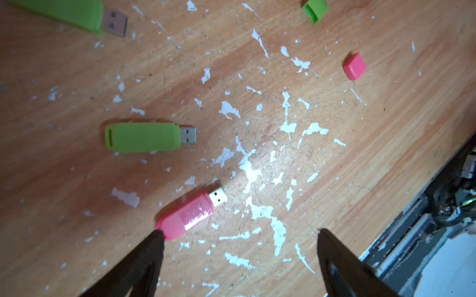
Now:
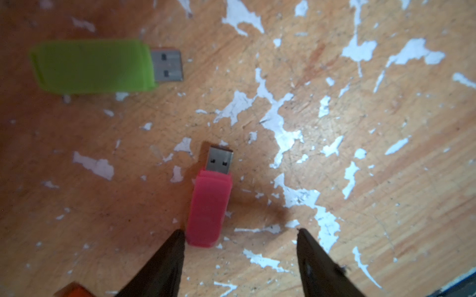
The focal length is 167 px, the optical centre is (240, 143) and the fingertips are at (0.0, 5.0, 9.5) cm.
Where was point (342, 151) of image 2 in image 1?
[284, 181]
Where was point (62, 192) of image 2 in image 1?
[96, 218]
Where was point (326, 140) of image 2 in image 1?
[275, 175]
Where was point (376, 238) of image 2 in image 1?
[308, 236]
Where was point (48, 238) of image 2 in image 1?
[74, 259]
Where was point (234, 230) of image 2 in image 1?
[219, 238]
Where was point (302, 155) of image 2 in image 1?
[262, 184]
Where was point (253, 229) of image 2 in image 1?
[232, 236]
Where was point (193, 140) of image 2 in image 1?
[196, 177]
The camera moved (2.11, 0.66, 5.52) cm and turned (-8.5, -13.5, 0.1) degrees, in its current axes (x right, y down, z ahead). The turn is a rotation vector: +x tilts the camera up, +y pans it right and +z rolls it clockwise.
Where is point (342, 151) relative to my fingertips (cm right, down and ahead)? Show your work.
In image 1: (284, 181)
Lens distortion: small
Corrected for the turn = (284, 181) rotated by (8.5, 13.5, -0.1) degrees = (328, 158)
Parallax in x = 328 − 342 = -14 px
Pixels from centre = 328 − 240 = 88 px
Depth = (focal length × move right − pixels from centre × move ahead) ÷ parallax = (167 × 2.11 − 88 × 5.52) ÷ (-14) = (352.37 − 485.76) ÷ (-14) = -133.39 ÷ (-14) = 9.5 cm
Right of the camera = (x − centre x) × depth ÷ focal length = (342 − 240) × 9.5 ÷ 167 = 5.8 cm
Down from the camera = (y − centre y) × depth ÷ focal length = (151 − 143) × 9.5 ÷ 167 = 0.5 cm
Offset = (right, down, depth) − fingertips = (5.8, 0.5, 9.5) − (0.0, 5.0, 9.5) = (5.8, -4.5, 0.0) cm
Between the fingers? no
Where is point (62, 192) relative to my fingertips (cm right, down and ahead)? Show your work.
In image 1: (96, 218)
Lens distortion: small
Corrected for the turn = (96, 218) rotated by (8.5, 13.5, -0.1) degrees = (159, 182)
Parallax in x = 159 − 62 = 97 px
Pixels from centre = 159 − 240 = -81 px
Depth = (focal length × move right − pixels from centre × move ahead) ÷ parallax = (167 × 2.11 − (-81) × 5.52) ÷ 97 = (352.37 − (-447.12)) ÷ 97 = 799.49 ÷ 97 = 8.2 cm
Right of the camera = (x − centre x) × depth ÷ focal length = (62 − 240) × 8.2 ÷ 167 = -8.7 cm
Down from the camera = (y − centre y) × depth ÷ focal length = (192 − 143) × 8.2 ÷ 167 = 2.4 cm
Offset = (right, down, depth) − fingertips = (-8.7, 2.4, 8.2) − (0.0, 5.0, 9.5) = (-8.7, -2.6, -1.3) cm
Between the fingers? no
